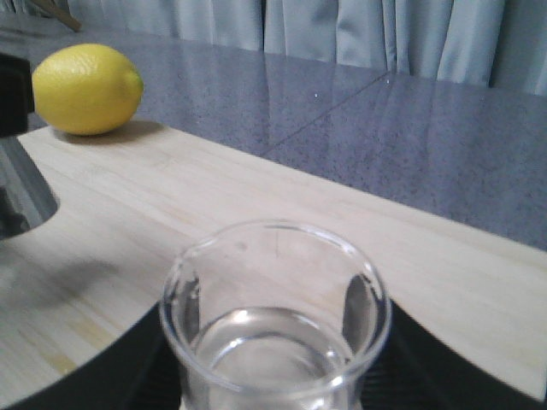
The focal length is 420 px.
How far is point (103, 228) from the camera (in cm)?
23.0
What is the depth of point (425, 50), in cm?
53.1
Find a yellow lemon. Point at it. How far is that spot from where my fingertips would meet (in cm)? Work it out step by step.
Where the fingertips would meet: at (279, 309), depth ~ 11.7 cm
Yellow lemon: at (88, 85), depth ~ 29.6 cm
Ahead = object depth - fingertip depth = 29.6 - 11.7 = 17.9 cm
Right of the fingertips ~ -13.3 cm
Down from the fingertips ~ -10.9 cm
Total distance = sqrt(ahead**2 + right**2 + down**2) = sqrt(17.9**2 + (-13.3)**2 + (-10.9)**2) = 24.8 cm
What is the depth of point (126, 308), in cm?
17.9
